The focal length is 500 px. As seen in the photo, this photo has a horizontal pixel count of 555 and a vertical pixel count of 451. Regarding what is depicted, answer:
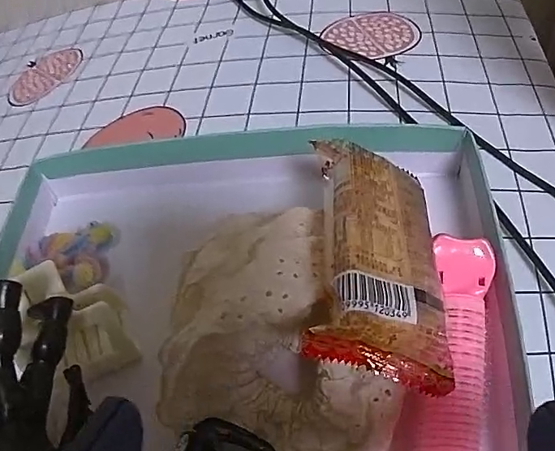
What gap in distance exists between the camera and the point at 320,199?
238 millimetres

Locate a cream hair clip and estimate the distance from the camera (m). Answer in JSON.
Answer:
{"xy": [87, 317], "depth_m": 0.184}

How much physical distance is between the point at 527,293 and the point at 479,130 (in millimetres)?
103

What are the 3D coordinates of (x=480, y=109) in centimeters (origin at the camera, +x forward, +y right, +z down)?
(26.6, 11.6, -6.9)

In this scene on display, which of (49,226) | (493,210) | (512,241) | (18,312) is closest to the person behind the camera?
(18,312)

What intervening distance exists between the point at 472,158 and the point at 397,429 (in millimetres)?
123

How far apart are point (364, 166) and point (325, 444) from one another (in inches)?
3.89

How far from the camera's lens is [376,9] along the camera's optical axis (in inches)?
13.51

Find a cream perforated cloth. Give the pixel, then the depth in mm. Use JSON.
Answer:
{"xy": [265, 329], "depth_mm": 158}

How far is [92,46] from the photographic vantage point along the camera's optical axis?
376 mm

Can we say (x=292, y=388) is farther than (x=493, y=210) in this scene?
No

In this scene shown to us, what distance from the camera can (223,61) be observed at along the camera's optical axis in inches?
12.87

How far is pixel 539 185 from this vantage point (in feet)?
0.74

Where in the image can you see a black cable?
[424, 96]

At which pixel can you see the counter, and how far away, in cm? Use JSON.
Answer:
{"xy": [241, 45], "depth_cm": 33.5}

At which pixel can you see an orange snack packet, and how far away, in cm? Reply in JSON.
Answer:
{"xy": [379, 268], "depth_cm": 14.6}

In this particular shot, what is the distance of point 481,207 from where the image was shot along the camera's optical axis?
0.655 ft

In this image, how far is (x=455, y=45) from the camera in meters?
0.31

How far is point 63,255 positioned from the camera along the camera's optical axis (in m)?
0.21

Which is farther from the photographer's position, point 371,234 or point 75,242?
point 75,242

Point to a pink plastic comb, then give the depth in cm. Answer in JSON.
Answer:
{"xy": [465, 378], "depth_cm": 15.5}

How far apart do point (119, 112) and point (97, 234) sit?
0.395 ft

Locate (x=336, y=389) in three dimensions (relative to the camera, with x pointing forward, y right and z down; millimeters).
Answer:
(158, 19, 54)
